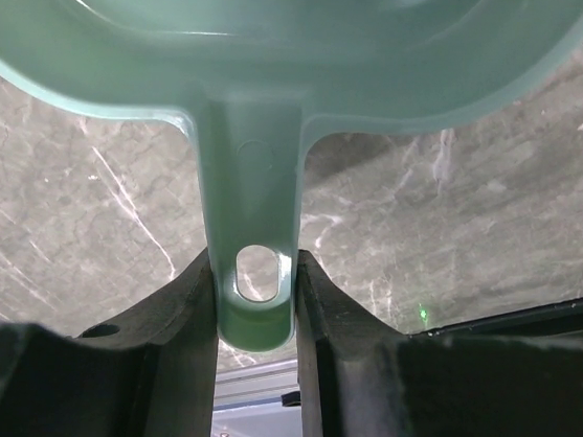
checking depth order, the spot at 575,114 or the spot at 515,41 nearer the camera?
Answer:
The spot at 515,41
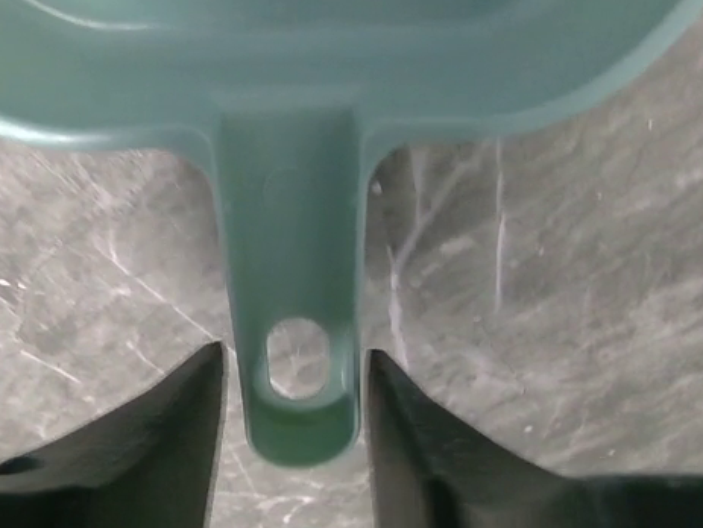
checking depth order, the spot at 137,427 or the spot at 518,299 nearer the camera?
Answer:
The spot at 137,427
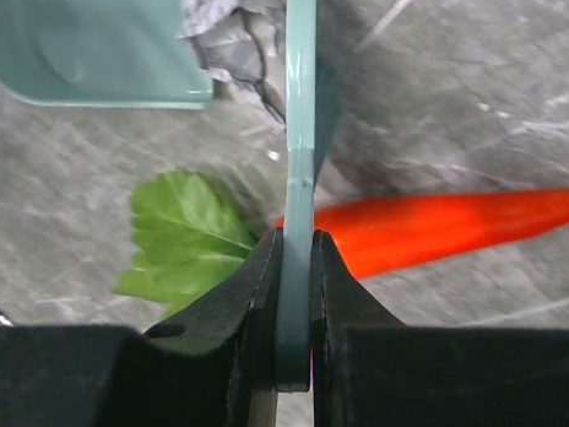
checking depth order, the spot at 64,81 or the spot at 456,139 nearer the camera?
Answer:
The spot at 456,139
